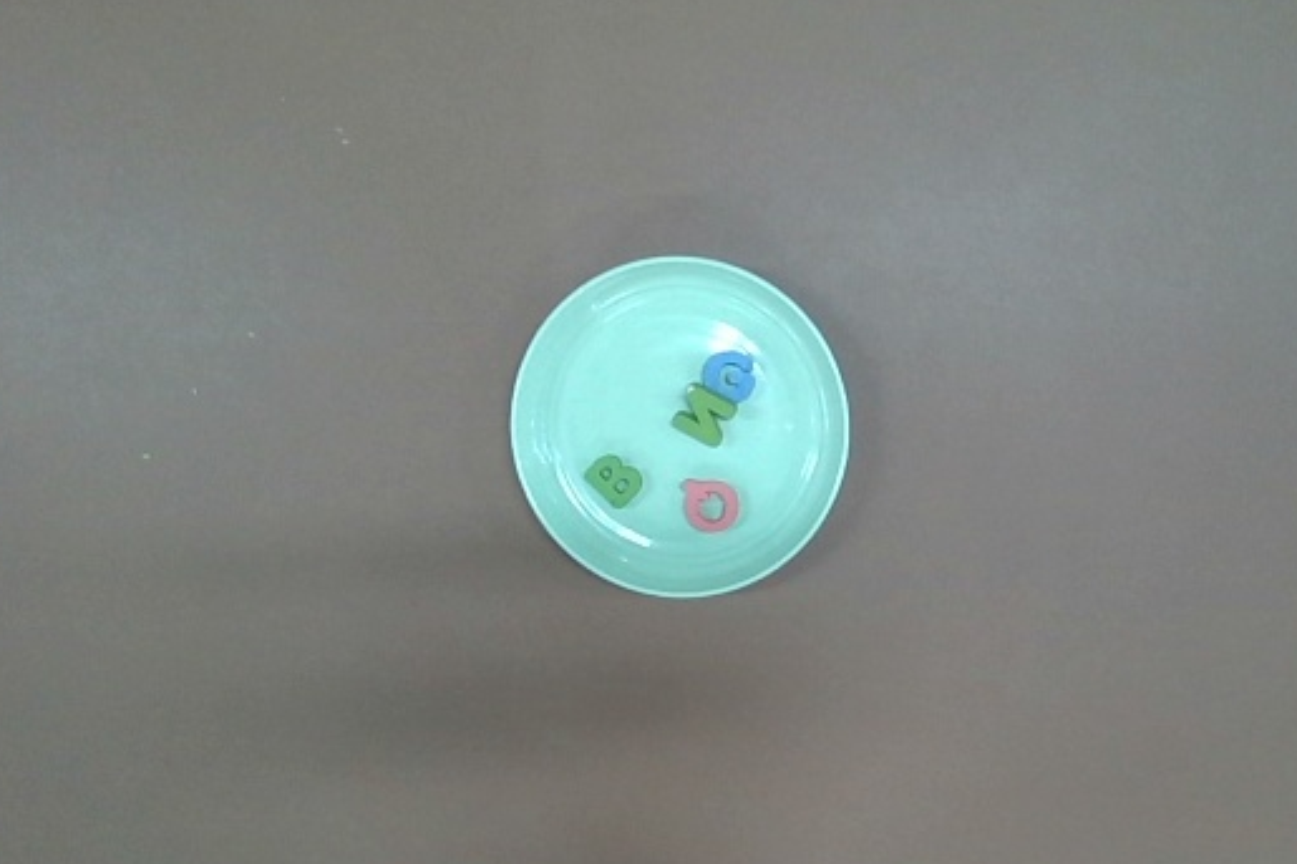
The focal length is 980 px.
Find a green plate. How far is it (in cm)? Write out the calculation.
Position in the image: (681, 399)
Edge pixels: (679, 258), (679, 595)
Apparent size = 595 − 258 = 337 px
Physical size ≈ 19.8 cm
Distance = focal length × physical size ÷ apparent size = 980 × 19.8 ÷ 337 = 57.6 cm
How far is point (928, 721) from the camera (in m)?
0.631
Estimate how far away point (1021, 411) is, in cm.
58.9
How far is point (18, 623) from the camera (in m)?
0.627
